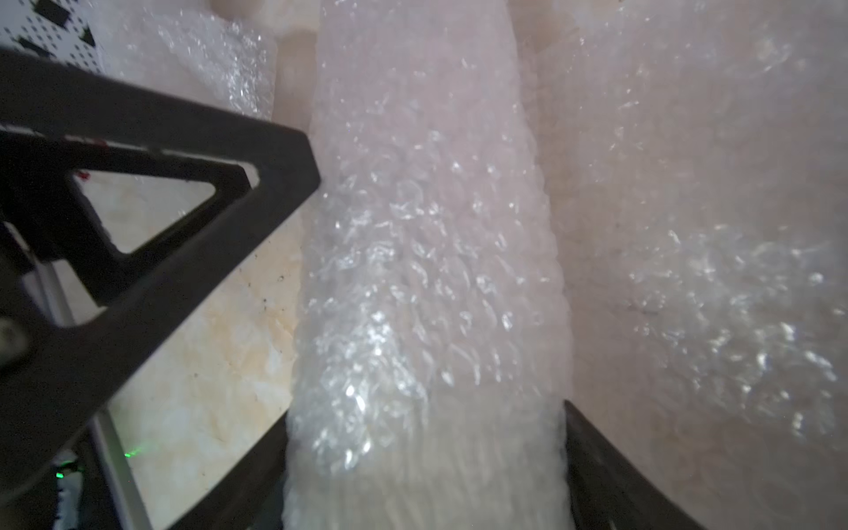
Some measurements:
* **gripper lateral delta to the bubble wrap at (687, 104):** 10.7 centimetres right
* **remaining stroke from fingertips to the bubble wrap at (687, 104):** 7.5 centimetres
